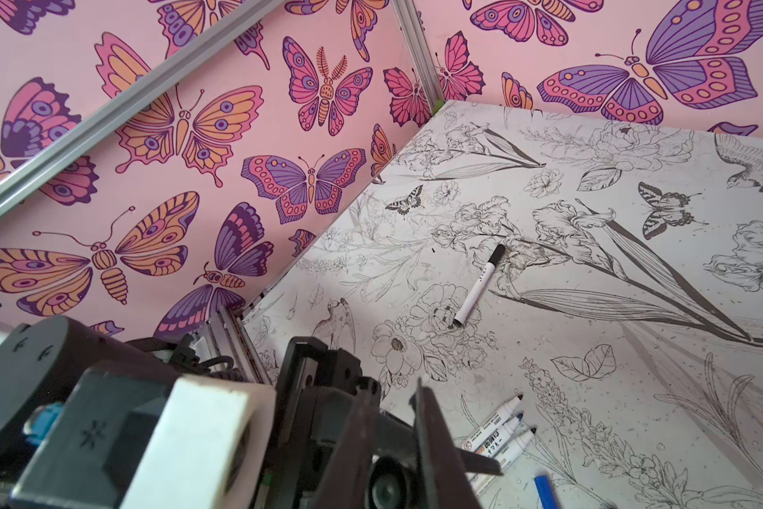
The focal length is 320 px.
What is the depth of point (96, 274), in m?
0.554
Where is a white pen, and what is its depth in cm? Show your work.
Pixel: (480, 285)
Opposite edges: (455, 326), (502, 245)
Size in pixels = sqrt((502 - 455)^2 + (326 - 245)^2) = 94 px
Physical size: about 13.8 cm
Depth = focal length * physical size / size in pixels = 320 * 13.8 / 94 = 47.0 cm
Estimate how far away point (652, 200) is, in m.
0.443
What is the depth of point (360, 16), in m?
0.687
